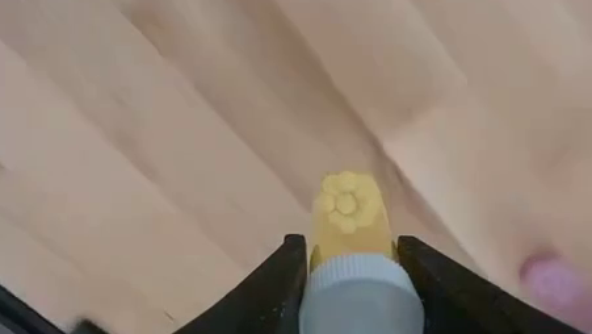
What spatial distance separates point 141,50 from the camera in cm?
18.0

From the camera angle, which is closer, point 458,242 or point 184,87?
point 184,87

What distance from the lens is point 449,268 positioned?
0.272ft

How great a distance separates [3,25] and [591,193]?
26.8 centimetres

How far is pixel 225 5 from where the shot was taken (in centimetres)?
17.3

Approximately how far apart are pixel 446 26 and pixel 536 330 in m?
0.141

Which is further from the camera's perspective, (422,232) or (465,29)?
(422,232)

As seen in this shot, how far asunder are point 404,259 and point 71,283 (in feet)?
0.631

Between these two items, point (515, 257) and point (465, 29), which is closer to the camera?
point (465, 29)

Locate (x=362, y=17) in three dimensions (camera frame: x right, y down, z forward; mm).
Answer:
(27, -60, 172)

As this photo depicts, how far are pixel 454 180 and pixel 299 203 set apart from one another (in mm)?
73

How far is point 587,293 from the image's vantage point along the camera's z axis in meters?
0.210

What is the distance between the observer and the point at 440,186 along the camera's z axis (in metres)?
0.196

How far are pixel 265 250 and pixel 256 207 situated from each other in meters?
0.024

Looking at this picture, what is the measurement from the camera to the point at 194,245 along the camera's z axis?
8.33 inches

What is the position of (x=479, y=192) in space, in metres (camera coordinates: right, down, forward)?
(0.087, 0.012, 0.197)

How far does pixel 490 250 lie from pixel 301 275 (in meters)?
0.156

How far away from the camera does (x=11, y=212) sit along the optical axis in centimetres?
20.9

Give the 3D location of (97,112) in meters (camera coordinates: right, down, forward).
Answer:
(-0.086, -0.024, 0.190)

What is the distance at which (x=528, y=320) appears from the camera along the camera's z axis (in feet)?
0.202

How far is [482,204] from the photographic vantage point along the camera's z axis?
0.198m
